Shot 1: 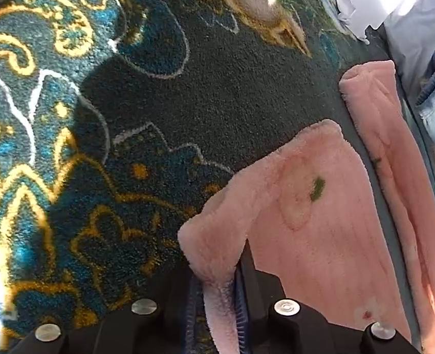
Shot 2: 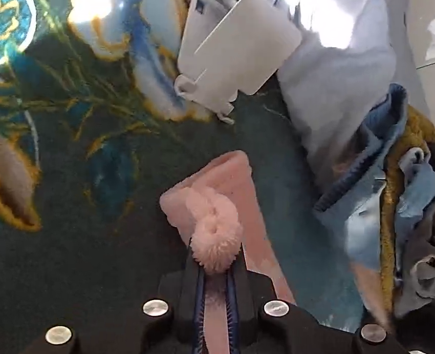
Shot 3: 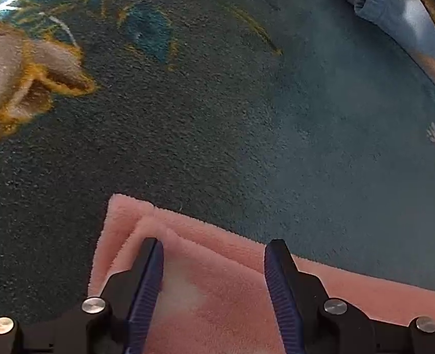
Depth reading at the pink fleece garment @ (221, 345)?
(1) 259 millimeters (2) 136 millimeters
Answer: (2) 136 millimeters
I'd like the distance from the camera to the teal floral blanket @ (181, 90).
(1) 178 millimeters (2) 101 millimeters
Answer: (1) 178 millimeters
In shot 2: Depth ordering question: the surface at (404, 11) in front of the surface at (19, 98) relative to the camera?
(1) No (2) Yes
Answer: (1) No
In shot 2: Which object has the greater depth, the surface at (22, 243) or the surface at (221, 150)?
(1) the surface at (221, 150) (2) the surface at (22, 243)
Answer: (1) the surface at (221, 150)
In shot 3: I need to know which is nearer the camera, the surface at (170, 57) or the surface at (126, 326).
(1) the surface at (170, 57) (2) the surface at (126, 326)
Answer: (2) the surface at (126, 326)
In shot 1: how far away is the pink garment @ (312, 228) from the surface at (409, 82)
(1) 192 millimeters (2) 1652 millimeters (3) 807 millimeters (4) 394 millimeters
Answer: (4) 394 millimeters
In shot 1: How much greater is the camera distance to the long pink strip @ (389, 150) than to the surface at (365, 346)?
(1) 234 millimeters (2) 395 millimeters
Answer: (1) 234 millimeters
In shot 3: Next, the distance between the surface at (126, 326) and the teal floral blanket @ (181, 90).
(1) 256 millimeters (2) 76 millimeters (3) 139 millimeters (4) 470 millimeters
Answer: (3) 139 millimeters
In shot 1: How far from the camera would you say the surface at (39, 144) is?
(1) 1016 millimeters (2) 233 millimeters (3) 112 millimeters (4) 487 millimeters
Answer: (3) 112 millimeters
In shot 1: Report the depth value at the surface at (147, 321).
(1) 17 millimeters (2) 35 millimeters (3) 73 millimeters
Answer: (3) 73 millimeters
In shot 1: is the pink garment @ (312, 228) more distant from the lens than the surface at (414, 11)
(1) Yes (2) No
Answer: (2) No
